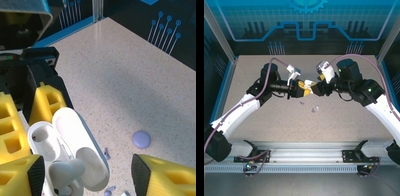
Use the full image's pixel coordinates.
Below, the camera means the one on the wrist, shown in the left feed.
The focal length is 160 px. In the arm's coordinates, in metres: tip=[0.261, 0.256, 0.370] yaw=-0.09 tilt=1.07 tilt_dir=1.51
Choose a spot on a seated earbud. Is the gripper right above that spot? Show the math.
Seated earbud: at (66, 173)
Going straight down, the gripper lands at: (89, 169)
Offset right in the image ≈ -0.014 m
Offset up in the image ≈ -0.004 m
Image right, in the arm's axes = (cos(yaw), sin(yaw)) = (cos(-0.09), sin(-0.09)) = (0.996, -0.090)
Image up, in the arm's axes = (-sin(yaw), cos(yaw)) = (0.090, 0.996)
Move = offset right * image right + offset up * image up = -0.014 * (0.996, -0.090) + (-0.004) * (0.090, 0.996) = (-0.014, -0.003) m
Target = tip + move = (0.261, 0.256) + (-0.014, -0.003) = (0.247, 0.253) m
Distance to move = sqrt((-0.014)^2 + (-0.003)^2) = 0.014 m
Lined up (within 0.02 m)? 0.014 < 0.02, so yes
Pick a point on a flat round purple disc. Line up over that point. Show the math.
Flat round purple disc: at (141, 139)
Going straight down, the gripper lands at: (89, 169)
Offset right in the image ≈ 0.130 m
Offset up in the image ≈ 0.146 m
Image right, in the arm's axes = (cos(yaw), sin(yaw)) = (cos(-0.09), sin(-0.09)) = (0.996, -0.090)
Image up, in the arm's axes = (-sin(yaw), cos(yaw)) = (0.090, 0.996)
Move = offset right * image right + offset up * image up = 0.130 * (0.996, -0.090) + 0.146 * (0.090, 0.996) = (0.143, 0.134) m
Target = tip + move = (0.261, 0.256) + (0.143, 0.134) = (0.404, 0.390) m
Distance to move = sqrt(0.143^2 + 0.134^2) = 0.196 m
Lined up before moving (within 0.02 m)? 0.196 >= 0.02, so no
